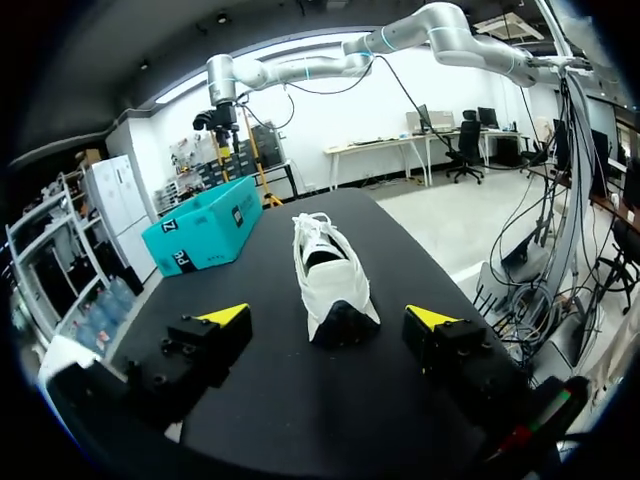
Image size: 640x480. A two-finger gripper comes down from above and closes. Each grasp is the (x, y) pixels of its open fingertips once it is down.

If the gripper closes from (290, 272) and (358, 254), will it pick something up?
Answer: Yes

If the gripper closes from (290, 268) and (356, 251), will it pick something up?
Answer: Yes

